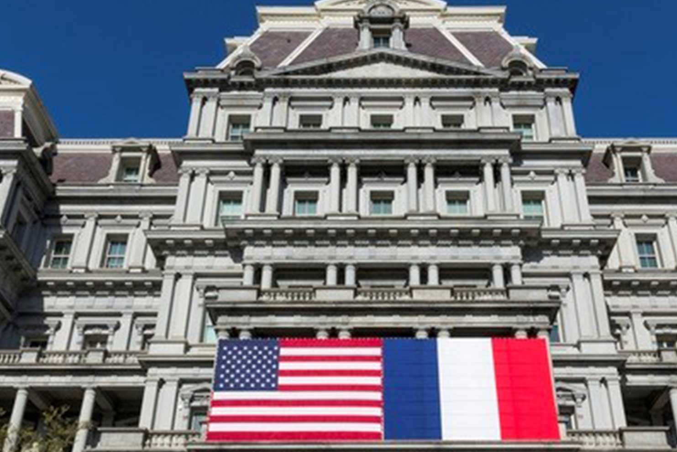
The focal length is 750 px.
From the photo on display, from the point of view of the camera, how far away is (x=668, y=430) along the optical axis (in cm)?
2817

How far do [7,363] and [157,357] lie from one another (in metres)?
7.34

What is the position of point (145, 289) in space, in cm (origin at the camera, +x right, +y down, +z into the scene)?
(-908, 303, 3604)

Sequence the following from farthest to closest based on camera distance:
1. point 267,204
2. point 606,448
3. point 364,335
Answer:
1. point 267,204
2. point 364,335
3. point 606,448

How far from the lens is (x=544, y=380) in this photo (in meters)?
24.5

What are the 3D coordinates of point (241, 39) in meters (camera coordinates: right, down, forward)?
(-5.64, -10.93, 45.48)

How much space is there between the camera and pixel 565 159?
34.8 m

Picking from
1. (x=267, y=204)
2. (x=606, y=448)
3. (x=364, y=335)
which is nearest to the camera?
(x=606, y=448)

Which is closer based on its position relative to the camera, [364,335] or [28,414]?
[364,335]

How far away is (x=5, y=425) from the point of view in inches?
1248

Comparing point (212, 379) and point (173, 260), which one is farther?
point (173, 260)

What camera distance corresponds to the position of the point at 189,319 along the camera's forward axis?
30378 mm

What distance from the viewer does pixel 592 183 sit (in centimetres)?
3928

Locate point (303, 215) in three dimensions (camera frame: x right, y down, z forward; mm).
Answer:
(-1527, -462, 33460)

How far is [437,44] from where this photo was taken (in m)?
41.2

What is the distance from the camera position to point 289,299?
28513mm

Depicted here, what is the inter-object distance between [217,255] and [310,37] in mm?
16059

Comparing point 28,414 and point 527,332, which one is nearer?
point 527,332

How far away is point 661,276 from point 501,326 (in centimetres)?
1205

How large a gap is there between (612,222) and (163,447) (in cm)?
2417

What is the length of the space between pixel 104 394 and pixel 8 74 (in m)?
19.7

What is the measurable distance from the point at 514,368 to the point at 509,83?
17.7 meters

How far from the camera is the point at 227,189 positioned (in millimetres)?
35056
